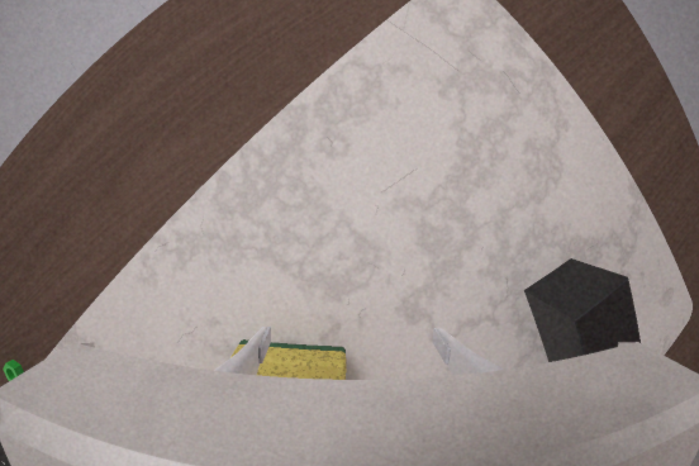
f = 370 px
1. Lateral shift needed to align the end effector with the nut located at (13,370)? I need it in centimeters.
left by 28.3 cm
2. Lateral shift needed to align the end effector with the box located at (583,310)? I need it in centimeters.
right by 11.8 cm
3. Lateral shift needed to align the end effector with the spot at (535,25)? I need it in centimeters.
right by 12.7 cm
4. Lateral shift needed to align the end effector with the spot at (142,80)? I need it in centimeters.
left by 13.3 cm
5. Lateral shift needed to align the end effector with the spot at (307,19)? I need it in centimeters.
left by 2.5 cm
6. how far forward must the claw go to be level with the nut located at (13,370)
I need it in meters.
0.055 m
